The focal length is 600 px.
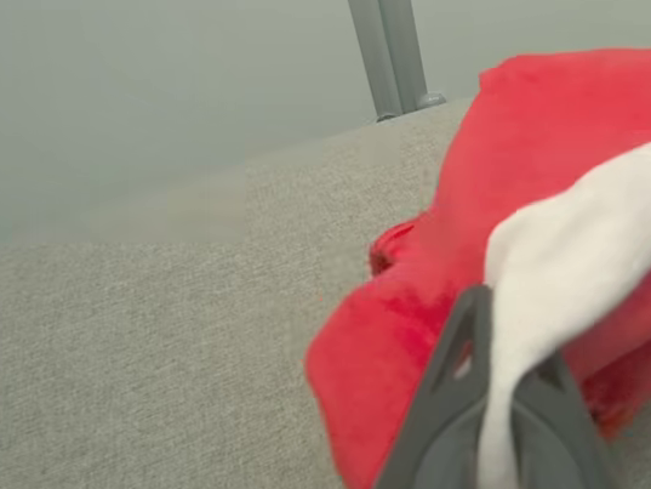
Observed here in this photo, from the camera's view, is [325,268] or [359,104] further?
[359,104]

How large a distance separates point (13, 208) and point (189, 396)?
56.0 cm

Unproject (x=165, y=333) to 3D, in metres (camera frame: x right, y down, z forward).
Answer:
(-0.062, 0.036, 0.257)

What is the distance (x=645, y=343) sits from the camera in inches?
4.79

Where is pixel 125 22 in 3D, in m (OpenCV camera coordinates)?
(-0.186, -0.214, 0.639)

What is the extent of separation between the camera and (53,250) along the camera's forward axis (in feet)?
1.161

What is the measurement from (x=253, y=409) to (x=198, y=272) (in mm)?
97

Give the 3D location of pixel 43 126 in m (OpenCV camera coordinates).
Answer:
(-0.272, -0.116, 0.671)

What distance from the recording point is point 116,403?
0.231 meters

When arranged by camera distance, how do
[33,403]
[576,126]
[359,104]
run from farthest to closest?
[359,104]
[33,403]
[576,126]

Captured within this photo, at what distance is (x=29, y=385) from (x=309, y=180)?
6.42 inches

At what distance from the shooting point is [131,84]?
0.667 meters

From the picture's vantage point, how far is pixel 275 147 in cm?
72.7

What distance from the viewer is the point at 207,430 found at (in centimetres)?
20.7

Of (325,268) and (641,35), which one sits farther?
(641,35)

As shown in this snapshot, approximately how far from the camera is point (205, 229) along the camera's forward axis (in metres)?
0.323

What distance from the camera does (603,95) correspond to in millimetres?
174

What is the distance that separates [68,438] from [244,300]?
0.255ft

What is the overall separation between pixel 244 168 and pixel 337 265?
15.1 centimetres

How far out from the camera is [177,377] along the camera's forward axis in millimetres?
233

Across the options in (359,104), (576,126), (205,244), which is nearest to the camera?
(576,126)

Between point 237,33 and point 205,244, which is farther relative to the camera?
point 237,33

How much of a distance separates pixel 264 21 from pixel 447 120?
354mm
